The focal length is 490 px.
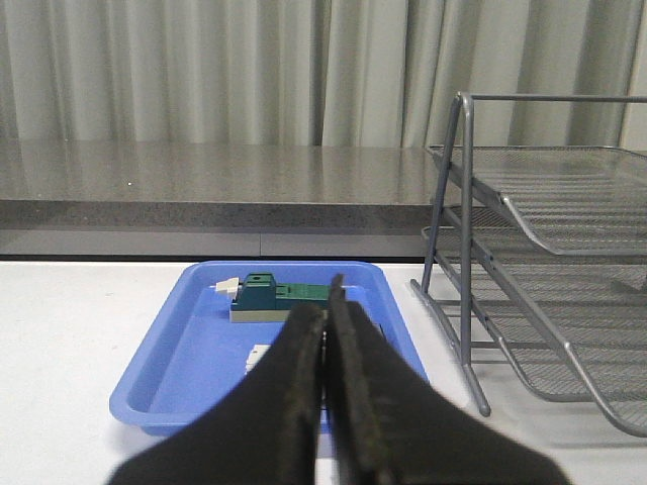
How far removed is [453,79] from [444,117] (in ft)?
0.312

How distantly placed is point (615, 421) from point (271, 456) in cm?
28.5

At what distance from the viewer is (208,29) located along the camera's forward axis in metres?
1.186

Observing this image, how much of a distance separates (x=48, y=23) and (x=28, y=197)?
26.45 inches

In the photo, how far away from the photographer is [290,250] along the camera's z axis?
2.529 ft

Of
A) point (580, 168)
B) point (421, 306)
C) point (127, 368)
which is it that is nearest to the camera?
point (127, 368)

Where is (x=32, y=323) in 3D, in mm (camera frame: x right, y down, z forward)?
(-334, 119, 574)

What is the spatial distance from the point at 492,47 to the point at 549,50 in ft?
0.478

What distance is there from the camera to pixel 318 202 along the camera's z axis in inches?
29.58

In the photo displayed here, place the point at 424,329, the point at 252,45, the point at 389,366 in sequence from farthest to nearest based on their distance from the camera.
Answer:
1. the point at 252,45
2. the point at 424,329
3. the point at 389,366

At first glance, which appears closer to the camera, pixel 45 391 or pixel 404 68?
pixel 45 391

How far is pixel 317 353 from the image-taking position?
97 mm

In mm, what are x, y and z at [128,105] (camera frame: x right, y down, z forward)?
(-489, -286, 1248)

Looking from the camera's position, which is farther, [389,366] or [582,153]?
[582,153]

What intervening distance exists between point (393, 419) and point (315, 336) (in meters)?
0.036

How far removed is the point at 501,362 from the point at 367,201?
0.327 m

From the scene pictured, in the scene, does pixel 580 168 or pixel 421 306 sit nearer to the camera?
pixel 421 306

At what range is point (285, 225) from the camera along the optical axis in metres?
0.754

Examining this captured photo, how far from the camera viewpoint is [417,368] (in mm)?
453

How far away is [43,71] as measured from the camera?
1.212 metres

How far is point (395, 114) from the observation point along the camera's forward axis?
4.131 ft

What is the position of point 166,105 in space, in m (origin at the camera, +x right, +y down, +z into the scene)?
(-0.401, -0.291, 1.265)

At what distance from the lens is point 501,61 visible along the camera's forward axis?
1241mm
